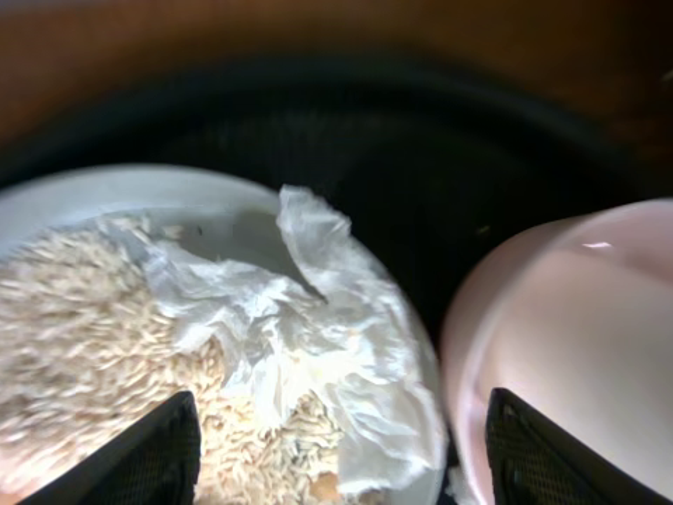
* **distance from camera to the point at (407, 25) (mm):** 158
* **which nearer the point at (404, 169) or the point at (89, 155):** point at (89, 155)
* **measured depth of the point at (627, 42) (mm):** 172
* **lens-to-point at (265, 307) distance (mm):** 157
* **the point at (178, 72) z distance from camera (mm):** 148
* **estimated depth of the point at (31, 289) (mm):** 141
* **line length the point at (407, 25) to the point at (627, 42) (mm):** 89
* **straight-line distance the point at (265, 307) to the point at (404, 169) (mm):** 69
